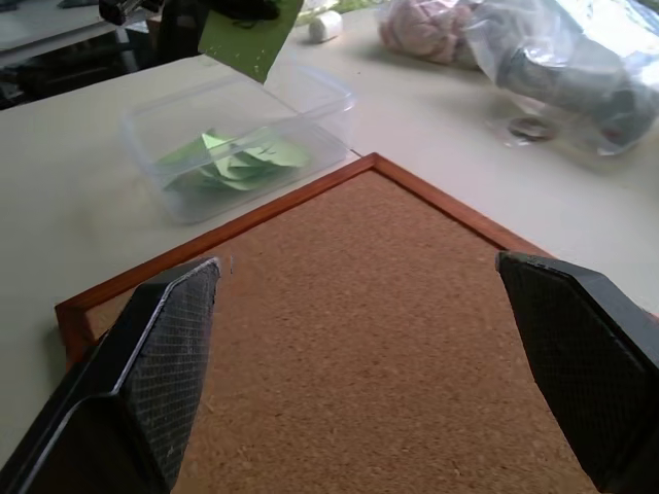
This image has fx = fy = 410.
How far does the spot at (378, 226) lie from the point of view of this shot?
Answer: Roughly 312 mm.
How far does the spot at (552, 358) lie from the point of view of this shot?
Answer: Roughly 77 mm.
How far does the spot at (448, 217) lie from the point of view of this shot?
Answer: Roughly 313 mm.
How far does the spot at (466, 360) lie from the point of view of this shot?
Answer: Roughly 224 mm.
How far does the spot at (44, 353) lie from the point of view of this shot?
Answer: Roughly 246 mm.
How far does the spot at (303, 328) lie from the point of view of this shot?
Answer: Roughly 248 mm.
